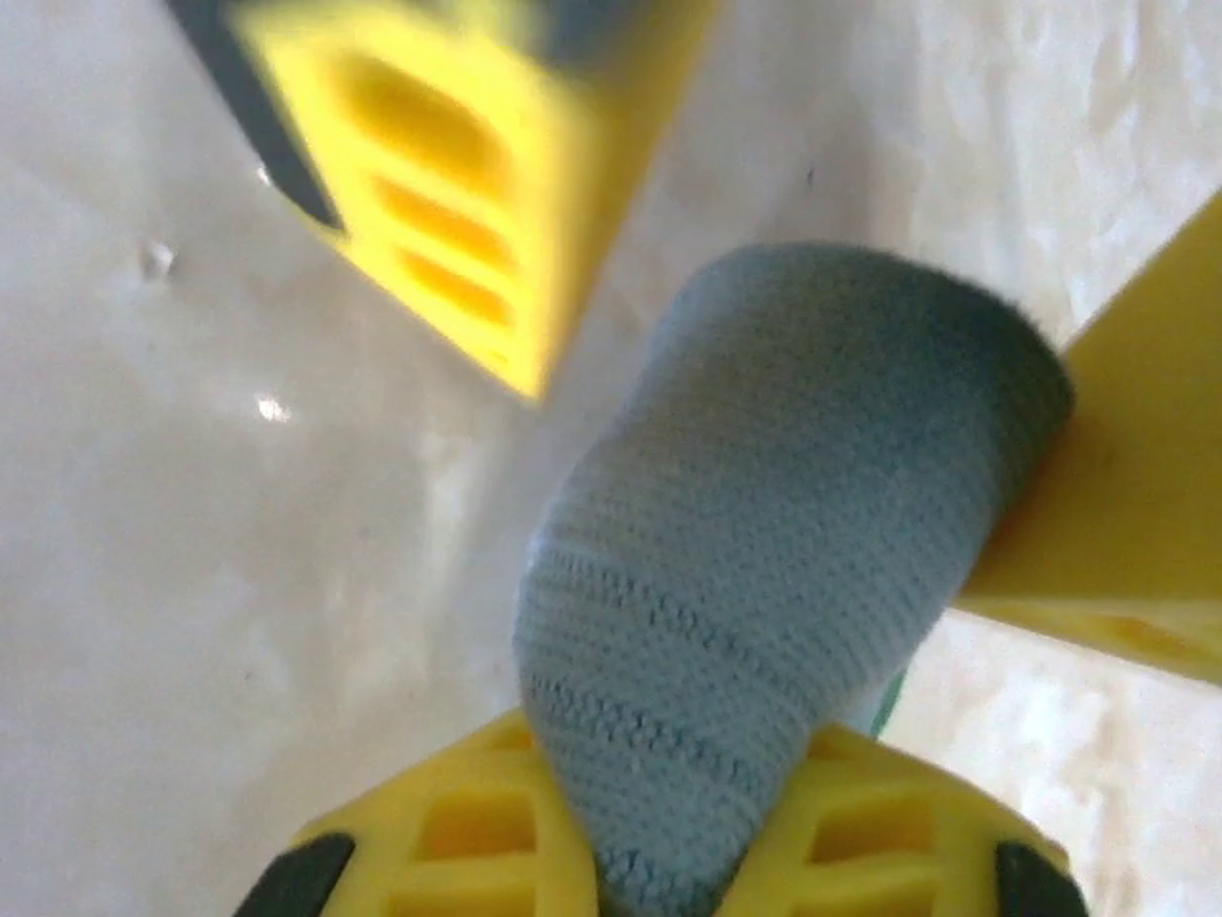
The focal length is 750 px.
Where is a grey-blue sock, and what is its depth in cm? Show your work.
Pixel: (842, 411)
Edge pixels: (579, 817), (928, 269)
Size in pixels = sqrt((928 - 579)^2 + (817 - 269)^2) = 650 px
True size ≈ 6.0 cm
Distance from the camera = focal length * true size / size in pixels = 750 * 6.0 / 650 = 6.9 cm
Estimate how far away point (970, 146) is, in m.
0.157
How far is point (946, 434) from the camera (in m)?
0.068
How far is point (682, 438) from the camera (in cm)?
6.8
